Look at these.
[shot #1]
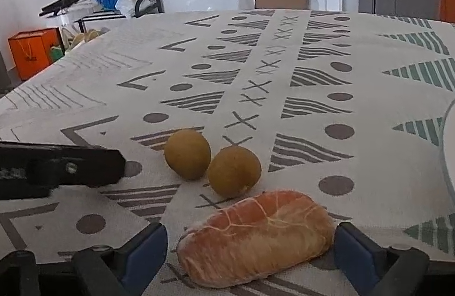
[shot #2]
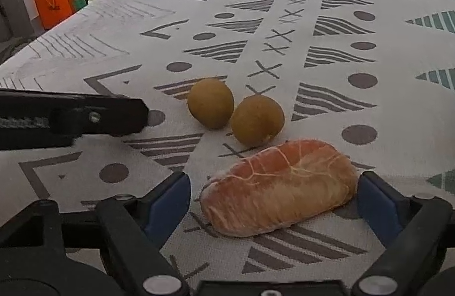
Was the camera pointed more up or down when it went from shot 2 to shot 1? up
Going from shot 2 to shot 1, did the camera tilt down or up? up
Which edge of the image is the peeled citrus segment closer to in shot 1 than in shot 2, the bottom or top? bottom
